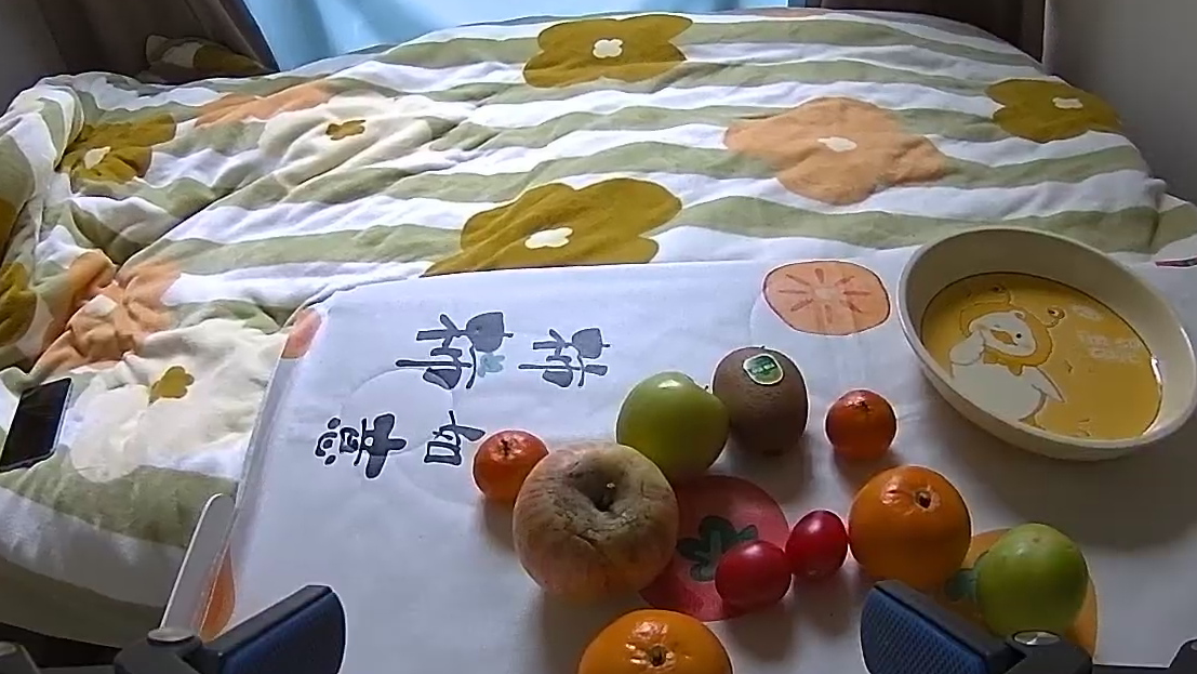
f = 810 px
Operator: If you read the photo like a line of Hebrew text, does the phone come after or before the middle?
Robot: After
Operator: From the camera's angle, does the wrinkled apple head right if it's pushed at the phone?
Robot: No
